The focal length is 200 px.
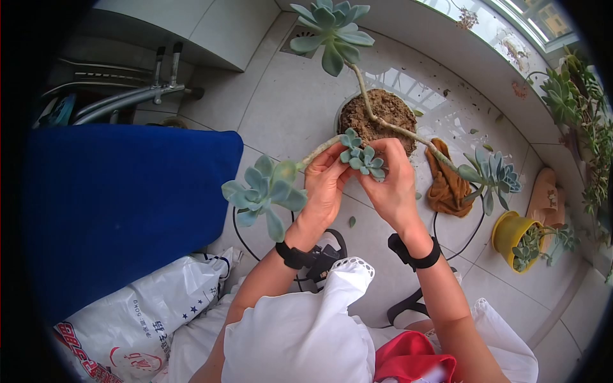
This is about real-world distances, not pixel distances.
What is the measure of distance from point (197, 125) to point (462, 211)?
79.9cm

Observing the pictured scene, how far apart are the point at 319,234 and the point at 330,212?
41mm

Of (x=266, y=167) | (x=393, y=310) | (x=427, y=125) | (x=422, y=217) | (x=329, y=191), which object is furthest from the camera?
(x=427, y=125)

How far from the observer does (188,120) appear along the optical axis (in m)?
0.498

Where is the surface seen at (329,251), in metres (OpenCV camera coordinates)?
(0.010, 0.088, 0.334)

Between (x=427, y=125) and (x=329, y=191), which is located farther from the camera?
(x=427, y=125)

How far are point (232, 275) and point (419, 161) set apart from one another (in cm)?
65.9

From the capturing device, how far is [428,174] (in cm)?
42.8

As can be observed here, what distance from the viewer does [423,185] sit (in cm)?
43.5

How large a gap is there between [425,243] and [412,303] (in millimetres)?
301

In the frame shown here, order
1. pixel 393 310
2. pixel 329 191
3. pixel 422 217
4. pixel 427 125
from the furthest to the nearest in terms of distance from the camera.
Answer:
pixel 427 125
pixel 393 310
pixel 422 217
pixel 329 191

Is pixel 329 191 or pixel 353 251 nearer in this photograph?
pixel 329 191

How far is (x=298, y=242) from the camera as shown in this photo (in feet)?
1.003

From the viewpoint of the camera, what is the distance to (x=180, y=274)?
387mm

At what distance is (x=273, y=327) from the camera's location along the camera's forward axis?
125 mm

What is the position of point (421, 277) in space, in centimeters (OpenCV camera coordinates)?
(16.8, 13.2, 29.0)

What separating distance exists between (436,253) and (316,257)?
20.1 cm

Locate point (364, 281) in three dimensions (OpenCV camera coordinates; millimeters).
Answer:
(56, 110, 247)

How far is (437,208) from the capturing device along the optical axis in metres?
0.430

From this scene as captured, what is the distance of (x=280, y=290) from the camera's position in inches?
11.96

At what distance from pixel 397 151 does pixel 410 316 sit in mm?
450

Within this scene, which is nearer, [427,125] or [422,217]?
[422,217]

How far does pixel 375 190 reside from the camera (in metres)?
0.278
